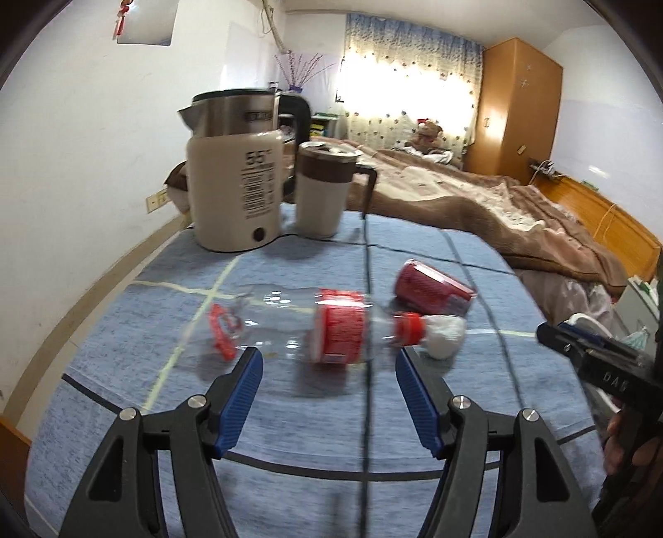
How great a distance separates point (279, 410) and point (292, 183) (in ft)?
1.125

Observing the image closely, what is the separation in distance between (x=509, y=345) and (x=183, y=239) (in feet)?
1.536

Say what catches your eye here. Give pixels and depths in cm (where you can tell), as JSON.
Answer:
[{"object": "white crumpled tissue", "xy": [446, 331], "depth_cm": 20.3}, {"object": "blue checked tablecloth", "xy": [289, 413], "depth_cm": 16.6}, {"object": "empty clear plastic bottle", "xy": [315, 327]}, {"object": "red can", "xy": [433, 289], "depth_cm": 24.1}]

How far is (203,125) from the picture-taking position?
0.236 metres

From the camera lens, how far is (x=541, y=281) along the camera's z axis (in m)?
0.563

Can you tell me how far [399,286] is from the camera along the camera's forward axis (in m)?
0.264

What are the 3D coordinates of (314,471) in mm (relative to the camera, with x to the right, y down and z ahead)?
(-9, 121, 133)

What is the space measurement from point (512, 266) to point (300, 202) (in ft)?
1.943

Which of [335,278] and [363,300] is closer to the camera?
[363,300]

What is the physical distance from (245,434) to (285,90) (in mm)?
2897

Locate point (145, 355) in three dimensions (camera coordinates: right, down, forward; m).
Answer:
(-0.161, 0.062, 0.177)

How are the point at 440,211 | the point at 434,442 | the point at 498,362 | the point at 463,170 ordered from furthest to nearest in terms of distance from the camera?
the point at 463,170 > the point at 440,211 > the point at 498,362 > the point at 434,442

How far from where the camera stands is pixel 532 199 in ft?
4.020

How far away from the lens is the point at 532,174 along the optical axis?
4.923ft

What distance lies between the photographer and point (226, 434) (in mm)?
67

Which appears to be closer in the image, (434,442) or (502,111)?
(434,442)

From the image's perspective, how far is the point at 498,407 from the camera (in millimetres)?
175

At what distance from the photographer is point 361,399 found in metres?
0.182
